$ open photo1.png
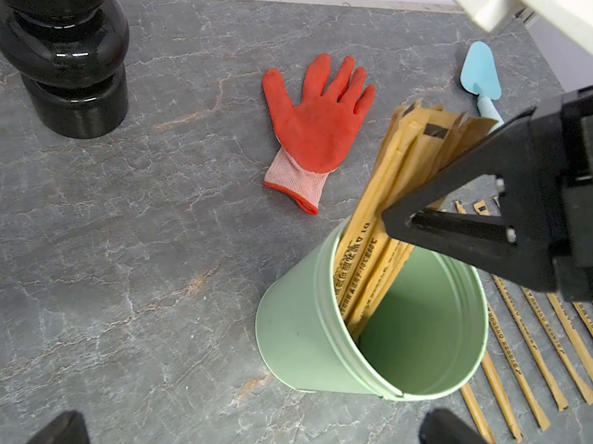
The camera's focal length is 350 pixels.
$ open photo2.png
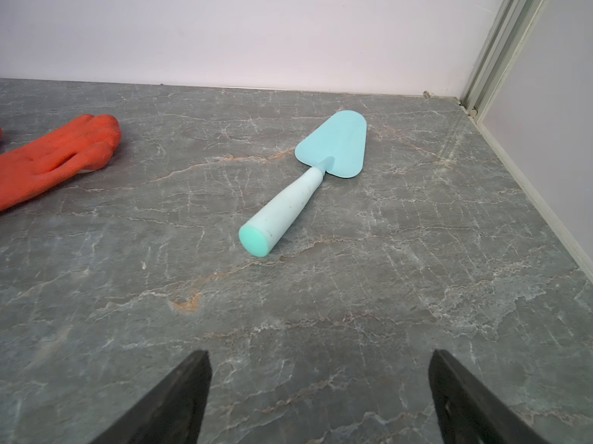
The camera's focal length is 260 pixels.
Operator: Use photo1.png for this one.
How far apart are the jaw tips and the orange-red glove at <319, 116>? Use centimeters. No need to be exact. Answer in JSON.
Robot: {"answer_cm": 39}
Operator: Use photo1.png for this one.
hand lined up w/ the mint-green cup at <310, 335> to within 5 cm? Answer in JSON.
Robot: {"answer": false}
